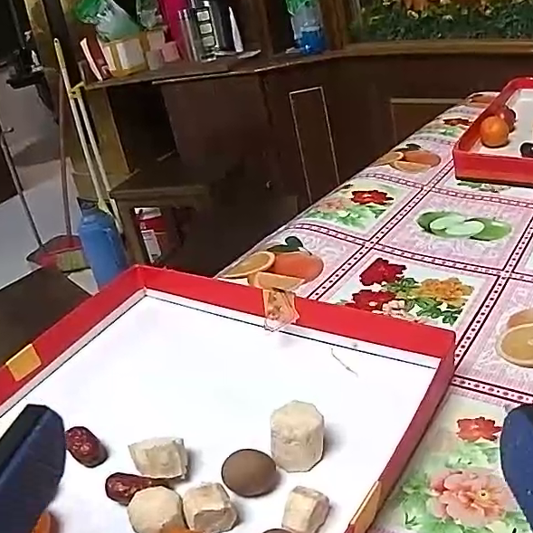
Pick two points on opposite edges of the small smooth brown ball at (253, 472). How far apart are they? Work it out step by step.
Real span ~ 2.7 cm
Opposite edges: (221, 472), (278, 472)
Span in pixels = 278 - 221 = 57 px
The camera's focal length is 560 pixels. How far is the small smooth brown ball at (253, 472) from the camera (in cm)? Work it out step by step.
Distance from the camera = focal length * real span / span in pixels = 560 * 2.7 / 57 = 26.5 cm
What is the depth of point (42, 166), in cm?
375.1
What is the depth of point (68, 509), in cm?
25.8
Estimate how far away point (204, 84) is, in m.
1.630
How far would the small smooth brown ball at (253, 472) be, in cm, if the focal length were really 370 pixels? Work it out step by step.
Distance from the camera = focal length * real span / span in pixels = 370 * 2.7 / 57 = 17.5 cm
